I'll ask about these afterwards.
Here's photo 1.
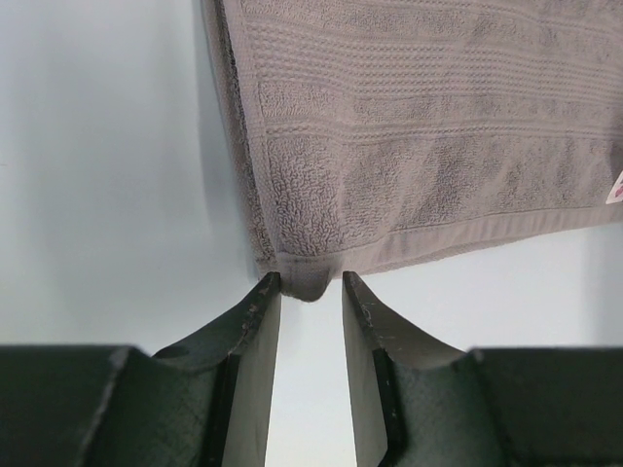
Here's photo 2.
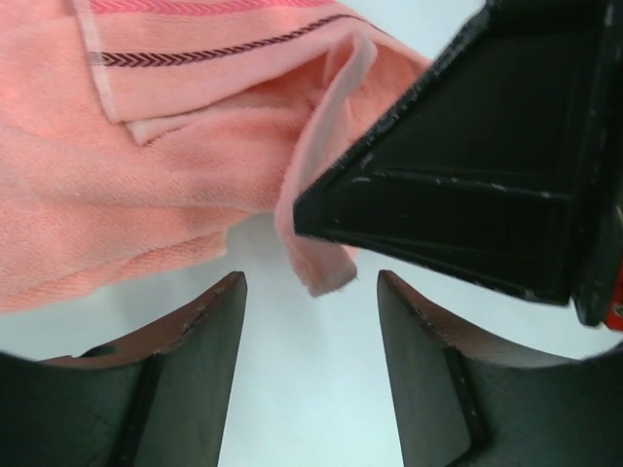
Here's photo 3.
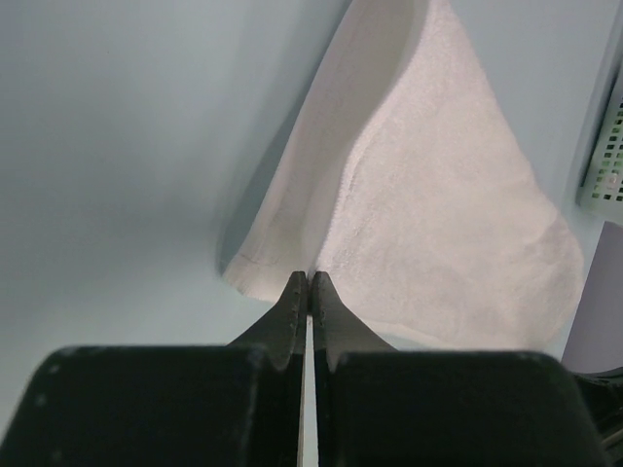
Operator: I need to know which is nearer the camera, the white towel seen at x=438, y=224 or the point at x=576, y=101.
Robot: the white towel seen at x=438, y=224
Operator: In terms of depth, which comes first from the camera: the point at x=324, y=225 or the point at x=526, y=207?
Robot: the point at x=324, y=225
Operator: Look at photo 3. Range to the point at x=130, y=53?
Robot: approximately 12.3 cm
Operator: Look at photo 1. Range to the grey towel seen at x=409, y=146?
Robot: approximately 19.7 cm
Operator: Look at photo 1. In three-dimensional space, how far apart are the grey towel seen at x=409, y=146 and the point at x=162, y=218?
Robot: approximately 12.7 cm
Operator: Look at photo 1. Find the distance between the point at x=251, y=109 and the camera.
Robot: approximately 14.9 cm
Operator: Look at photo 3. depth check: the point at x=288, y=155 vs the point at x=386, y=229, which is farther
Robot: the point at x=386, y=229
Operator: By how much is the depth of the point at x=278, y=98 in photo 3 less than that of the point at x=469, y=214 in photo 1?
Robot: 5.7 cm
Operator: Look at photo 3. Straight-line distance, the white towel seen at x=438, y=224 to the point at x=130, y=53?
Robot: approximately 21.1 cm
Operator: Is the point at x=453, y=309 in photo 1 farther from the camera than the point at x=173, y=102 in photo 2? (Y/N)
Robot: Y
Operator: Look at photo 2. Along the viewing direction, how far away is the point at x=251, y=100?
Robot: approximately 20.9 cm
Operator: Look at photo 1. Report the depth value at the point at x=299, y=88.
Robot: approximately 15.6 cm
